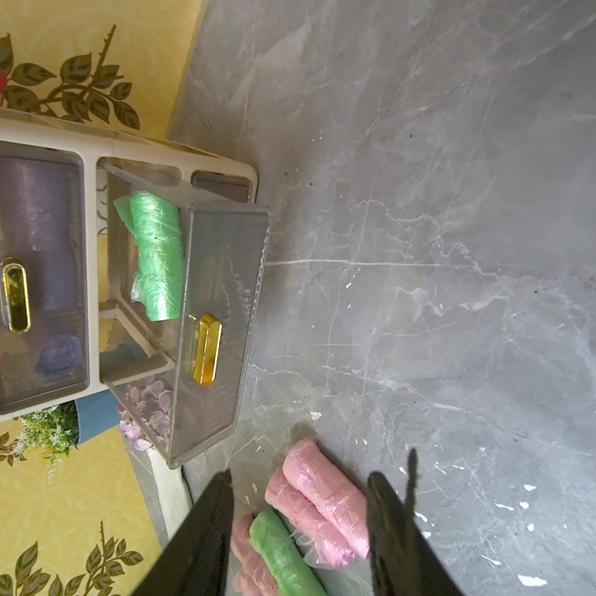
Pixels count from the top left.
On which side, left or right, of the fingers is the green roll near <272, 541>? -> Left
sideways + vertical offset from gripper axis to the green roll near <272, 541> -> 0.023m to the left, 0.304m down
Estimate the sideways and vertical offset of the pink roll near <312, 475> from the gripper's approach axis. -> 0.018m to the right, 0.187m down
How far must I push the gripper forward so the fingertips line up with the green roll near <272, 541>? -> Approx. 0.160m
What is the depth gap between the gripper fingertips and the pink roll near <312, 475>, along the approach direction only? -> Approx. 0.149m
